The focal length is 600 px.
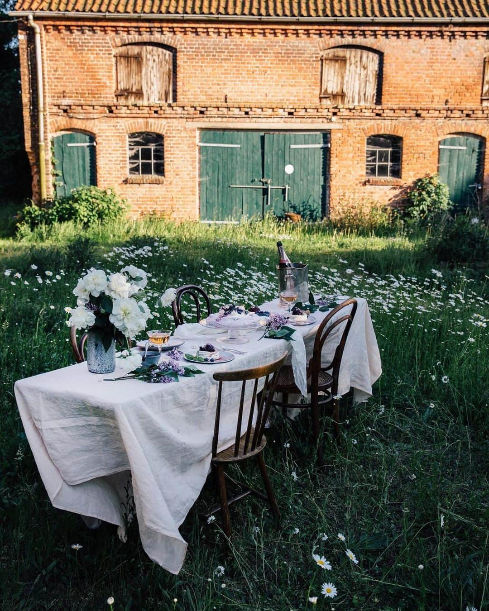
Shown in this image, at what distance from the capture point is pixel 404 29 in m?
14.4

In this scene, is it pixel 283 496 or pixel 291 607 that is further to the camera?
pixel 283 496

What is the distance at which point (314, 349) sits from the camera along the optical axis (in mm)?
4023

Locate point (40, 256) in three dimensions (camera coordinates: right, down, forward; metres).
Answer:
(-3.02, -0.73, 8.89)

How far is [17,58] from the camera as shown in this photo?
71.5 feet

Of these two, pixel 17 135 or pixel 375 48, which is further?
pixel 17 135

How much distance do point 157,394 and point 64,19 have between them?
44.8ft

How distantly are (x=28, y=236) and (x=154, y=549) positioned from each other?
34.1 feet

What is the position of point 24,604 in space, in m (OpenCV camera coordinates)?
(-1.05, 1.43, 2.87)

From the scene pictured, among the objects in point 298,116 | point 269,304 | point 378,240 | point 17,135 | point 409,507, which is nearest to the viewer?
point 409,507

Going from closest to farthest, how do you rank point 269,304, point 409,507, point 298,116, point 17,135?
point 409,507, point 269,304, point 298,116, point 17,135

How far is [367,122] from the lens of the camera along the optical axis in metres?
15.0

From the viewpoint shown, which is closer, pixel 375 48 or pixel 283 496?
pixel 283 496

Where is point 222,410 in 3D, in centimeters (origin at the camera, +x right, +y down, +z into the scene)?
(-13, 59, 338)

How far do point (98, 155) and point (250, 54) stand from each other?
173 inches

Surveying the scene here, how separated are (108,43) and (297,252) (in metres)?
7.43

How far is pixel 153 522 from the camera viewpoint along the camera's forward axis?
2.75m

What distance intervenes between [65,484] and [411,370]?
349 centimetres

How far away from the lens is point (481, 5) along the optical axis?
1463 cm

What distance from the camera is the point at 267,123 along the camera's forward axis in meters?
14.8

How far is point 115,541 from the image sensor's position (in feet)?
10.6

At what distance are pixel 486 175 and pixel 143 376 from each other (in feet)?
47.5

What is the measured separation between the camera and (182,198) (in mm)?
15016
